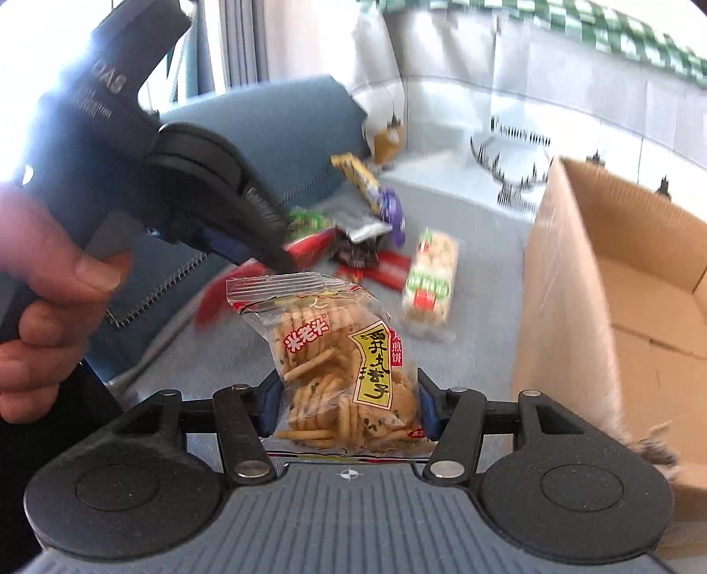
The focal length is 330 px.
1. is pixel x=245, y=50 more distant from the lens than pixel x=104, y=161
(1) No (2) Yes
2
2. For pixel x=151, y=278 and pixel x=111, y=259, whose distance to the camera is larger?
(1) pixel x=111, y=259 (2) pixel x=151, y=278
2
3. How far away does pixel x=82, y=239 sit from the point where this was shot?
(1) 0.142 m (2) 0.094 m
2
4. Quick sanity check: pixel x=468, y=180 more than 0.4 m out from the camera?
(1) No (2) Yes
2
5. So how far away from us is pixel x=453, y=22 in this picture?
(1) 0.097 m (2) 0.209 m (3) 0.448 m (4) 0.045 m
3
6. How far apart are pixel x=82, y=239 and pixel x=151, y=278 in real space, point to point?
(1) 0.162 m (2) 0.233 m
1
